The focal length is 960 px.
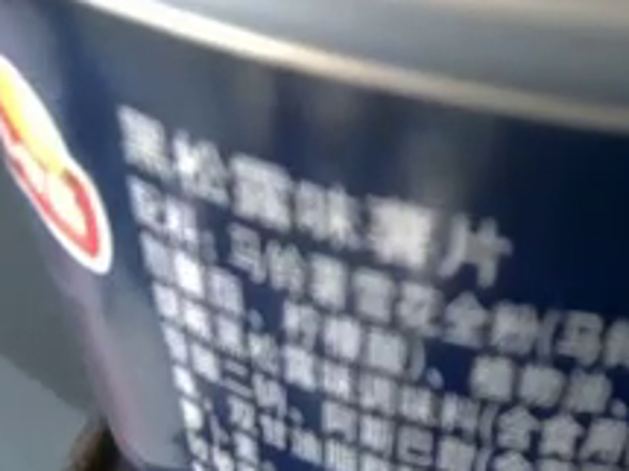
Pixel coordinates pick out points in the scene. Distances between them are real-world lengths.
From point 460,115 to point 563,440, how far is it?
1.8 cm

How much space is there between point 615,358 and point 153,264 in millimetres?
22

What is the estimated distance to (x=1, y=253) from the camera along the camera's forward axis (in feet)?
1.68

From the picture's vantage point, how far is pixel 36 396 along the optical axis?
1.441ft

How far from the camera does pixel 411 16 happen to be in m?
0.04

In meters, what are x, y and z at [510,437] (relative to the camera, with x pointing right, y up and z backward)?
(0.009, -0.010, -0.045)

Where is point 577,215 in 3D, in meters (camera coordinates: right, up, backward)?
(0.010, 0.001, -0.037)

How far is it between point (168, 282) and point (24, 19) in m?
0.01

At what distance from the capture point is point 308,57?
3.6 cm

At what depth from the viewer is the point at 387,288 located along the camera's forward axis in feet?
0.14

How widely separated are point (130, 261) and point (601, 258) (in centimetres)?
2.3

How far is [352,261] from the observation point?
0.04 metres

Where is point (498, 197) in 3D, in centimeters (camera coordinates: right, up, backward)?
(0.7, 0.1, -3.7)

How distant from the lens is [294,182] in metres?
0.04

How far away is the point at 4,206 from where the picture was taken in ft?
1.78

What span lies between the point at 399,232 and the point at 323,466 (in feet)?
0.06

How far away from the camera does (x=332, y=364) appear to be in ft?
0.15
